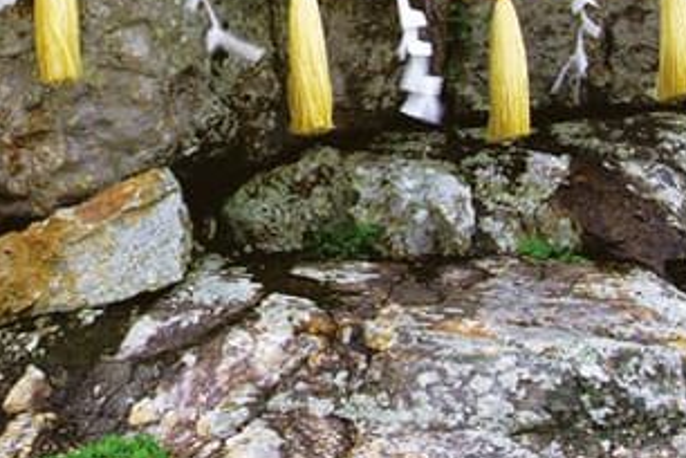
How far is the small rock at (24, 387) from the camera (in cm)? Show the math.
Edges: (42, 370), (7, 415)
Real span: about 16.0 cm
Span in the image = sqrt((42 - 7)^2 + (415 - 370)^2) = 57 px
Focal length: about 1310 px
Depth = focal length * real span / span in the image = 1310 * 16.0 / 57 = 367.7 cm
